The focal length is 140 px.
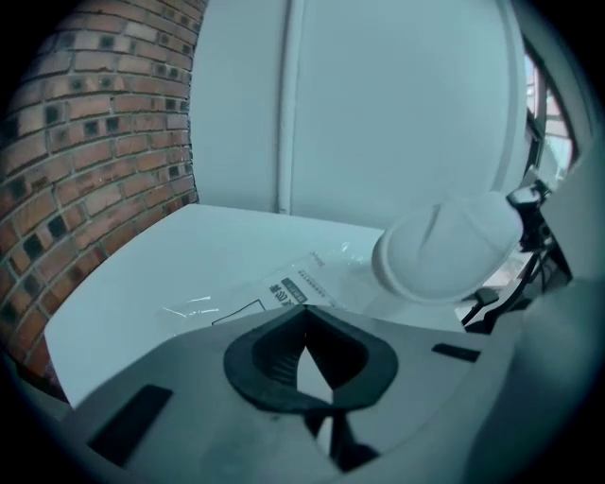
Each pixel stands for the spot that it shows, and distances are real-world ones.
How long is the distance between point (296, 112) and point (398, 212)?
48.4 cm

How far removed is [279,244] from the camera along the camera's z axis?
328 millimetres

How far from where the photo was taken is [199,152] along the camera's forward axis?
43.8cm

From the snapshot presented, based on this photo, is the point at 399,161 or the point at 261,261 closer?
the point at 261,261

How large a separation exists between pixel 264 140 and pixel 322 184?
0.801 feet

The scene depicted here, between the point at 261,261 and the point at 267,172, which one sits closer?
the point at 261,261

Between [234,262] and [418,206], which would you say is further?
[418,206]

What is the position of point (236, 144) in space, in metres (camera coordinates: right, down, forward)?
(-0.233, -0.328, 0.413)

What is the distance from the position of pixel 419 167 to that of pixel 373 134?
191 mm

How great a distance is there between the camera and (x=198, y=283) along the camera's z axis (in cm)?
20.7

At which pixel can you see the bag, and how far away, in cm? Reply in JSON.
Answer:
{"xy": [283, 287], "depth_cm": 23.0}

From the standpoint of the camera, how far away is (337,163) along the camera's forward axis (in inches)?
16.55

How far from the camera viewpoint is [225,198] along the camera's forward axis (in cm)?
53.4

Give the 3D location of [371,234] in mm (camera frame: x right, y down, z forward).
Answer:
(213, -12, 426)

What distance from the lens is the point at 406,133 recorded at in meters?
0.328

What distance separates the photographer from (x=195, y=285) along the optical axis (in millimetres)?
202

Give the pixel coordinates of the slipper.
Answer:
[445, 250]

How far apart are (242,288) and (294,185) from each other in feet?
1.259

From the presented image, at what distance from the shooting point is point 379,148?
1.221 ft
